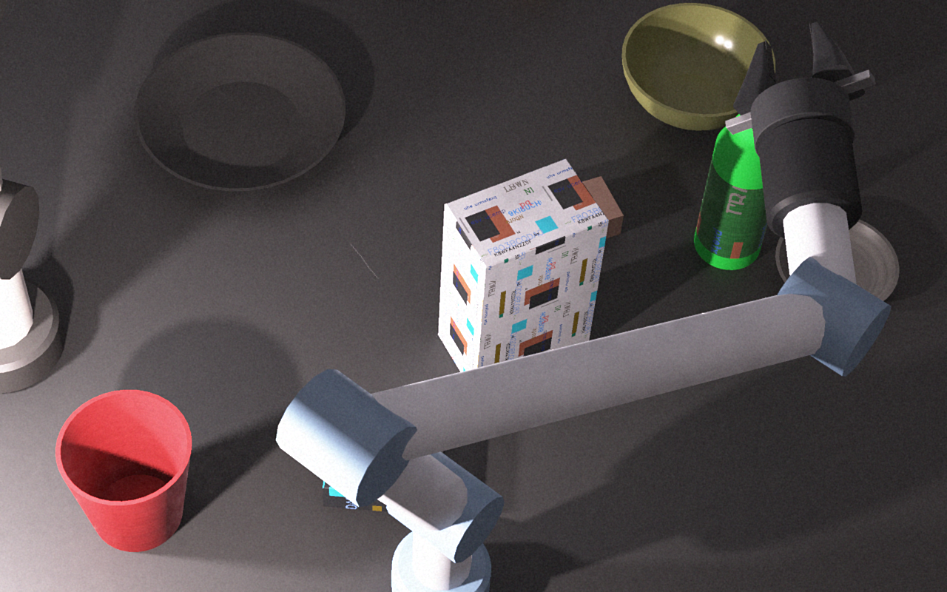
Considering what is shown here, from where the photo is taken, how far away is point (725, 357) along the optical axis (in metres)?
1.093

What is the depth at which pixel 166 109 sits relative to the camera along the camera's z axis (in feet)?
5.065

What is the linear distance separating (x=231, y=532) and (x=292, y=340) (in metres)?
0.170

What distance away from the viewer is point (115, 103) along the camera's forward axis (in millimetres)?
1559

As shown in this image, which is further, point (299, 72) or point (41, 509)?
point (299, 72)

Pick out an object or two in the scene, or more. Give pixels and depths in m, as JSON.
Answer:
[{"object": "box", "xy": [520, 267], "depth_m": 1.295}, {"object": "plate", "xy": [240, 112], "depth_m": 1.555}]

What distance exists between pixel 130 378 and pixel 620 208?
41.5 centimetres

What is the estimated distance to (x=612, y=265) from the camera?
1.484 meters

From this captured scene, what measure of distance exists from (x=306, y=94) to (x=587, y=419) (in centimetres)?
38.1

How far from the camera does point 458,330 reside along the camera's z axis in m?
1.385

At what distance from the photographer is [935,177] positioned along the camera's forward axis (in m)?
1.550

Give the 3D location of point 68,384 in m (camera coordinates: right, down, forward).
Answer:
(-0.303, 0.066, 1.397)

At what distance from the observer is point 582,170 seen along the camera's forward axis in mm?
1539

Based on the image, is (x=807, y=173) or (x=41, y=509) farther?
(x=41, y=509)

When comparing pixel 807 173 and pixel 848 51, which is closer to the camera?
pixel 807 173

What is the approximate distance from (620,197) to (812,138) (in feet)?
1.174

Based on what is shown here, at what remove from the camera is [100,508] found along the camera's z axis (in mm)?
1247

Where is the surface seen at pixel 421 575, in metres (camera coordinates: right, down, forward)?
(-0.035, 0.189, 1.268)
